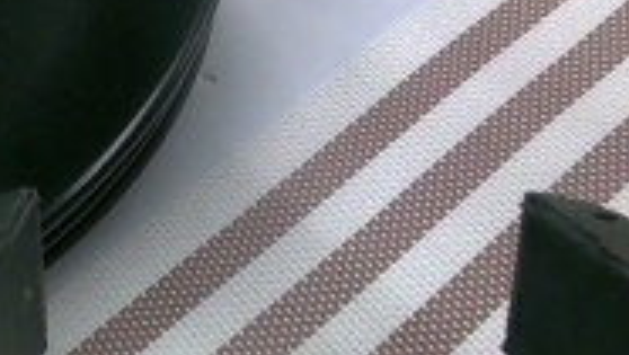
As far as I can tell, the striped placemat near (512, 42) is 20.4cm from the camera.
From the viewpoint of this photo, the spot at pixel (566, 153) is 18.6cm away.
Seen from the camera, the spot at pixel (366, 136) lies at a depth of 19.0cm.
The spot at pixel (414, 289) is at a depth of 16.9cm.
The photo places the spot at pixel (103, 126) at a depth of 15.9cm.
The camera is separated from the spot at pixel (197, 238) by 17.7cm.
